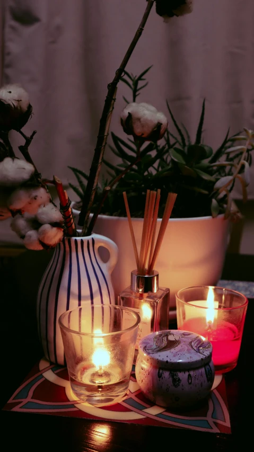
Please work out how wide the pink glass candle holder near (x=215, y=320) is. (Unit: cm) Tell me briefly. Around 7.5cm across.
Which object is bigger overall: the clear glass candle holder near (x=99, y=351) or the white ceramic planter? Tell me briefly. In real life, the white ceramic planter.
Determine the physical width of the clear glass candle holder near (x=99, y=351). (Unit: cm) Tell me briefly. Maybe 6.4cm.
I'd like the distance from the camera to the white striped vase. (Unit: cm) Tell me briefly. 61.9cm from the camera.
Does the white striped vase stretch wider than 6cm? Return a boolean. True
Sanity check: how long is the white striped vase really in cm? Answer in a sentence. I'd put the white striped vase at 13.1cm.
